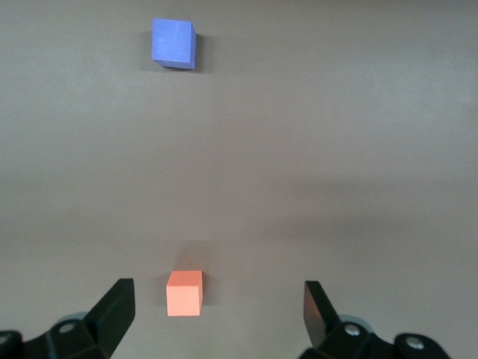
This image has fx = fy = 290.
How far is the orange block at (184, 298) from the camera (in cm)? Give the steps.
Physical span ≈ 8.3 cm
Edges: (184, 271), (184, 315)
Span in pixels = 315 - 271 = 44 px
Depth = focal length × physical span / span in pixels = 290 × 8.3 / 44 = 54.7 cm
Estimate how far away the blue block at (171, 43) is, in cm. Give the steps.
Physical span ≈ 6.6 cm
Edges: (152, 43), (195, 44)
Span in pixels = √((195 - 152)² + (44 - 43)²) = 43 px
Depth = focal length × physical span / span in pixels = 290 × 6.6 / 43 = 44.5 cm
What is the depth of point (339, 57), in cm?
51.5
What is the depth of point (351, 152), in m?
0.553
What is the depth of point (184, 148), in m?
0.538
